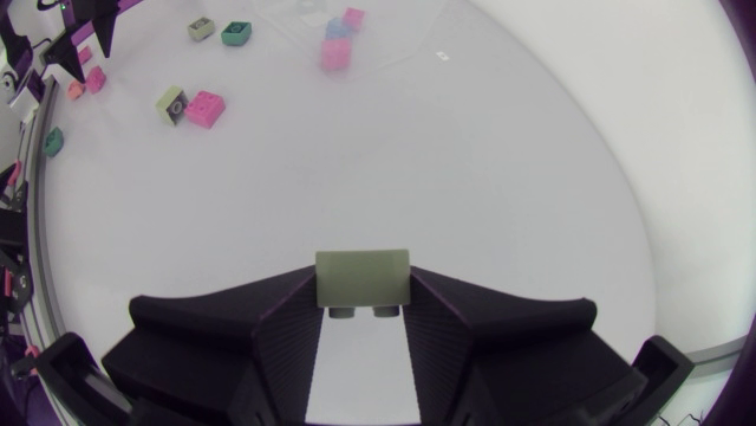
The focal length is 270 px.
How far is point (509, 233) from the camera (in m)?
0.257
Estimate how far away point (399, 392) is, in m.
0.183
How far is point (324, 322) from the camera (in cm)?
19.5
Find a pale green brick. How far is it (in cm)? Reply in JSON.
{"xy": [363, 282], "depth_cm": 8.5}
